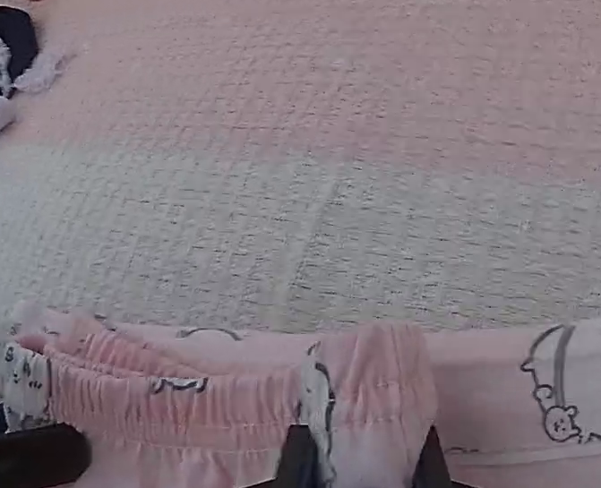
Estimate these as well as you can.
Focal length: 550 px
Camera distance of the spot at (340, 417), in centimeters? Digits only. 11.2
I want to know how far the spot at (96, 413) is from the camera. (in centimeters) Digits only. 14.1
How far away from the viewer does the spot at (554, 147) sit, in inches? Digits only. 6.7
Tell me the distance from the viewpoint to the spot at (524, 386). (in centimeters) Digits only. 12.6
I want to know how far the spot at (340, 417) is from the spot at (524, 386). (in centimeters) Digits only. 5.0
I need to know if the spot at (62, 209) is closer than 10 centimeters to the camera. no
